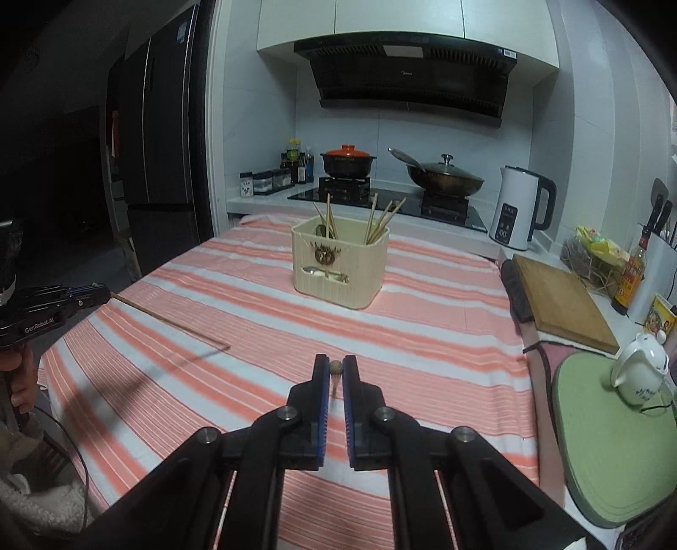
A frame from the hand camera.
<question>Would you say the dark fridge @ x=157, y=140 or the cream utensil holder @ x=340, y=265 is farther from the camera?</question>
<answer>dark fridge</answer>
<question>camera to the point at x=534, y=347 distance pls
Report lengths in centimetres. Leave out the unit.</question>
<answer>30.8</answer>
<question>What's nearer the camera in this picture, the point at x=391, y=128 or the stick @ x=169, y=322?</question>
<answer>stick @ x=169, y=322</answer>
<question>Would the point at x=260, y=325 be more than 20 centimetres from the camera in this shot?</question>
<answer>Yes.</answer>
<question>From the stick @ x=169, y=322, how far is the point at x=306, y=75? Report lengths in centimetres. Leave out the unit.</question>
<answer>144.1</answer>
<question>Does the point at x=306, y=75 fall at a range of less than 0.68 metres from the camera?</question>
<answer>No.</answer>
